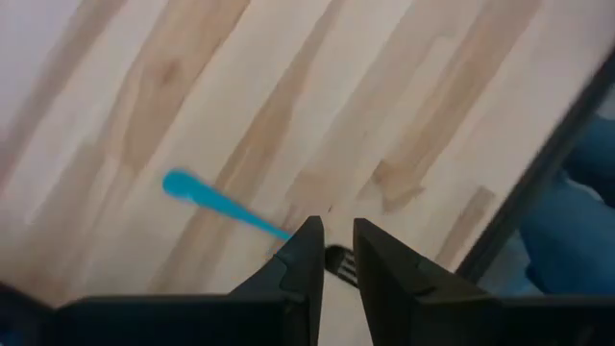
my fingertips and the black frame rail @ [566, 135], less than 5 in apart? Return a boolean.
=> False
